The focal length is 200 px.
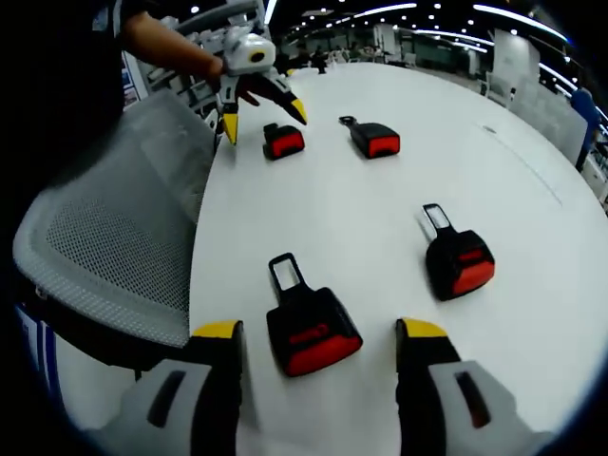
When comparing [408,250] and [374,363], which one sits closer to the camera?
[374,363]

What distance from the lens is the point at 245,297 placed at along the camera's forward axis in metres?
0.14

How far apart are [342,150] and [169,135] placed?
31.1 cm

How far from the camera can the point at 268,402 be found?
0.307ft

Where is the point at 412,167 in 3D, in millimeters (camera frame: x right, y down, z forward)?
(124, -80, 213)

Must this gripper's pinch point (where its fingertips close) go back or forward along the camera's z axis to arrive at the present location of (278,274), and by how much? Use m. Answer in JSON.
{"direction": "forward", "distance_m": 0.029}

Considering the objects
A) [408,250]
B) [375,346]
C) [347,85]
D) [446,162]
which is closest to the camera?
[375,346]

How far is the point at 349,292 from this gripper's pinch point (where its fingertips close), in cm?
3.3

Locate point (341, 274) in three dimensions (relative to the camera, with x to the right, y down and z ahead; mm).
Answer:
(23, 30, 146)

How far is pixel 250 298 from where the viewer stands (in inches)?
5.66

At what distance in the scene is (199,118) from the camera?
34.2 cm

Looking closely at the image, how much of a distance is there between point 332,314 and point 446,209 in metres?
0.15

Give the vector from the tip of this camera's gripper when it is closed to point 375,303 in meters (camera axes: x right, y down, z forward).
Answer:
(0.041, -0.013, 0.002)

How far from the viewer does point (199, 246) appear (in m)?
0.19

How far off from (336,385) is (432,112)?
51.7 centimetres

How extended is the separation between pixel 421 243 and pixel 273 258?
122 millimetres

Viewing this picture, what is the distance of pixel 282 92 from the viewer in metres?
0.26

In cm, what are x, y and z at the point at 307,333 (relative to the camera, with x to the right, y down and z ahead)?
(-0.2, 5.5, 10.0)

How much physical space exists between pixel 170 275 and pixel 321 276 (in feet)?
0.49

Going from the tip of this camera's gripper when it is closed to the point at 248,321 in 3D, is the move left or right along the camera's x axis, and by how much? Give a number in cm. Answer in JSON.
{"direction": "left", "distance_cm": 5.0}

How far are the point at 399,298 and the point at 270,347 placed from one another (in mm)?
96

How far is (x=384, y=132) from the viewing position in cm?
21.6

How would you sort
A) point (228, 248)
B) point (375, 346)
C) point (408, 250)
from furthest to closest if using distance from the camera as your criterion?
point (228, 248), point (408, 250), point (375, 346)

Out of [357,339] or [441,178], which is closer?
[357,339]

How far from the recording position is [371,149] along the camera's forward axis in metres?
0.22

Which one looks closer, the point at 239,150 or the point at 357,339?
the point at 357,339

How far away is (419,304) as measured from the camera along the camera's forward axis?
0.12 meters
